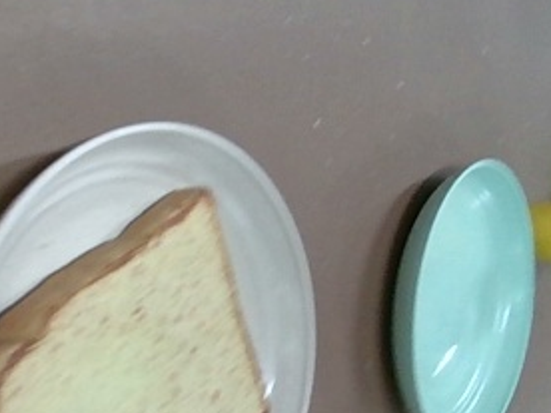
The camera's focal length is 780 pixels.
Q1. For my depth test, please say which of the point at 458,376 and the point at 352,272 is the farther object. Reply in plain English.
A1. It's the point at 458,376.

Q2. is the point at 470,100 nearer to camera compared to the point at 148,354
A2. nope

